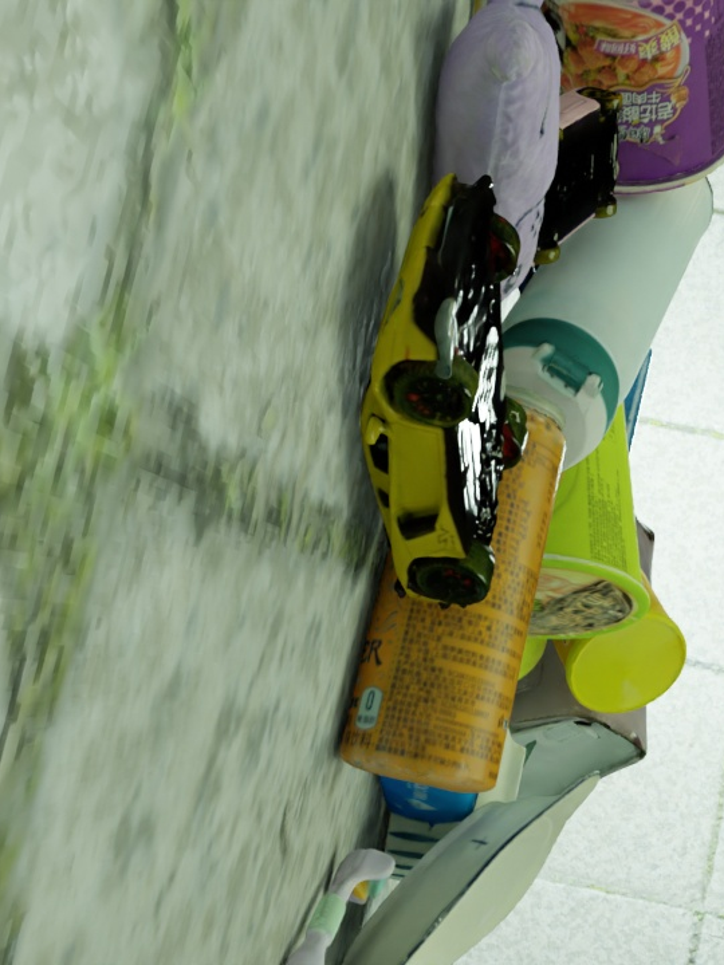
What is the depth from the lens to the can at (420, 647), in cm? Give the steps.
Opposite edges: (527, 410), (445, 791)
Real size across the view ≈ 14.5 cm
Size in the image = √((527 − 445)² + (791 − 410)²) = 390 px
Focal length ≈ 1230 px
Distance from the camera = focal length × real size / size in the image = 1230 × 14.5 / 390 = 45.7 cm
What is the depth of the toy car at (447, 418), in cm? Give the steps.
Opposite edges: (450, 175), (436, 602)
Real size across the view ≈ 12.7 cm
Size in the image = √((450 − 436)² + (602 − 175)²) = 427 px
Distance from the camera = focal length × real size / size in the image = 1230 × 12.7 / 427 = 36.6 cm
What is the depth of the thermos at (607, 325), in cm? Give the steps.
Opposite edges: (712, 197), (560, 464)
Real size across the view ≈ 14.7 cm
Size in the image = √((712 − 560)² + (464 − 197)²) = 307 px
Distance from the camera = focal length × real size / size in the image = 1230 × 14.7 / 307 = 58.9 cm
